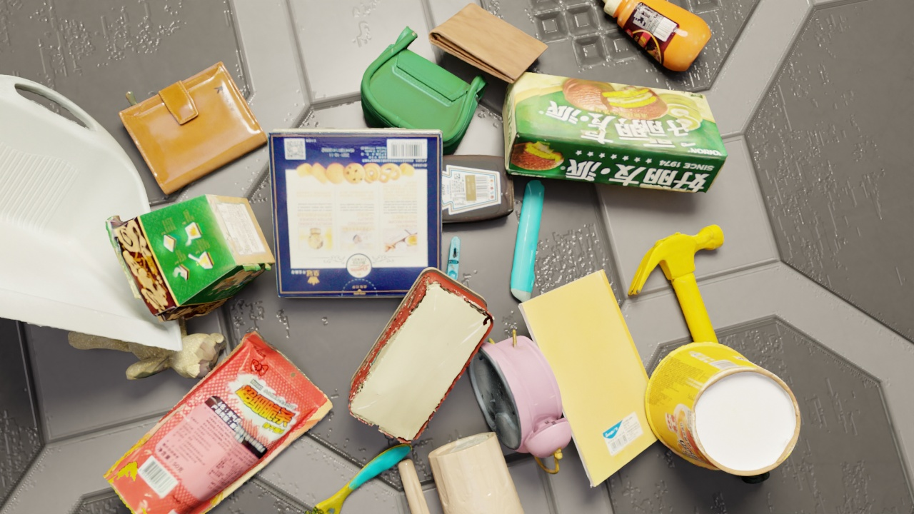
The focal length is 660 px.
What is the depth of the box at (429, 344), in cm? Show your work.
Edges: (463, 285), (371, 426)
Real size across the view ≈ 17.7 cm
Size in the image = sqrt((463 - 371)^2 + (426 - 285)^2) = 168 px
Distance = focal length * real size / size in the image = 660 * 17.7 / 168 = 69.5 cm
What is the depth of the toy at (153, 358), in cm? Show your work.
Edges: (68, 343), (225, 338)
Real size across the view ≈ 16.8 cm
Size in the image = sqrt((225 - 68)^2 + (343 - 338)^2) = 157 px
Distance = focal length * real size / size in the image = 660 * 16.8 / 157 = 70.6 cm
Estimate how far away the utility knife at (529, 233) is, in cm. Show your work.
Edges: (533, 179), (519, 301)
Real size across the view ≈ 14.6 cm
Size in the image = sqrt((533 - 519)^2 + (301 - 179)^2) = 123 px
Distance = focal length * real size / size in the image = 660 * 14.6 / 123 = 78.3 cm
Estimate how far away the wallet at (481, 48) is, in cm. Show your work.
Edges: (446, 20), (528, 68)
Real size across the view ≈ 11.1 cm
Size in the image = sqrt((528 - 446)^2 + (68 - 20)^2) = 95 px
Distance = focal length * real size / size in the image = 660 * 11.1 / 95 = 77.1 cm
